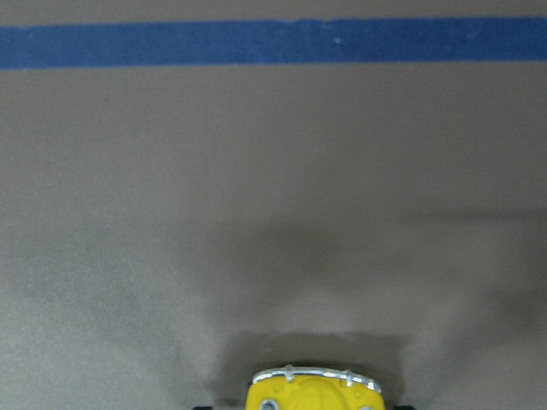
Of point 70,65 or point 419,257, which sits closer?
point 70,65

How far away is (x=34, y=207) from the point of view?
0.120 m

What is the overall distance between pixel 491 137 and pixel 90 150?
11.2 cm

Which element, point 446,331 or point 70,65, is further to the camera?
point 446,331

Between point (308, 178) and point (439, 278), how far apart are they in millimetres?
55

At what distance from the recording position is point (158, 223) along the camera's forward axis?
121 millimetres

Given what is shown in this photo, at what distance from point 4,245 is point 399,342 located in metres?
0.135

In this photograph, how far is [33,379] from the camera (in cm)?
14.9

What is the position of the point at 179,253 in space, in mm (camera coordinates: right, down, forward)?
(-30, 15, 126)

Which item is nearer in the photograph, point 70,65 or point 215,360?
point 70,65

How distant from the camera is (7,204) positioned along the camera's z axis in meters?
0.119

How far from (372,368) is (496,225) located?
66 mm

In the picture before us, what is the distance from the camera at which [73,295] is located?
13.3 cm

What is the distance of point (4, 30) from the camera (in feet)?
0.327

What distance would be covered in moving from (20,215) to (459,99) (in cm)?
13.1

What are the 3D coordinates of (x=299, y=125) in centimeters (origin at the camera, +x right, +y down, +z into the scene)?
(0.7, -2.2, 10.9)

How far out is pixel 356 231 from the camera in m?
0.122

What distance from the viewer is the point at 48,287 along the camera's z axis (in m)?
0.132

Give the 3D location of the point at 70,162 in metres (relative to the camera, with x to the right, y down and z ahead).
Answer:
(-0.058, -0.013, 0.114)

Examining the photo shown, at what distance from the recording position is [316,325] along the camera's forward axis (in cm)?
13.6

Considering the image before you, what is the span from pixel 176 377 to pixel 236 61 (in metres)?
0.114
